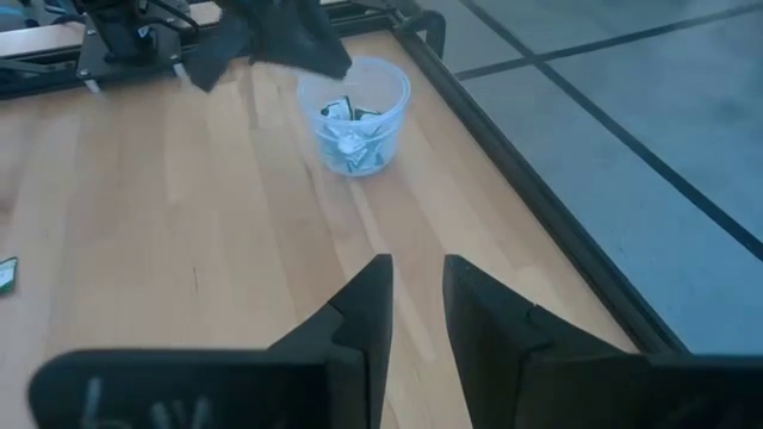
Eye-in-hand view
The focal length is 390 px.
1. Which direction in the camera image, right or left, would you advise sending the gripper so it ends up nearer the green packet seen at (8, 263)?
Left
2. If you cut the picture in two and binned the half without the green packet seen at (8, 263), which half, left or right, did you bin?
Right
